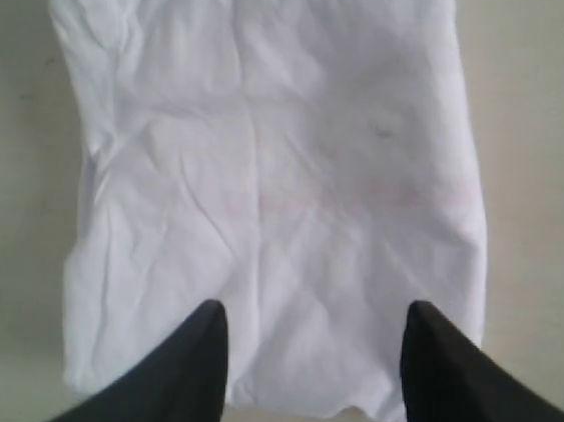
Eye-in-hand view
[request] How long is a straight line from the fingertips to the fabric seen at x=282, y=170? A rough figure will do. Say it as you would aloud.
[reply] Fourteen centimetres.
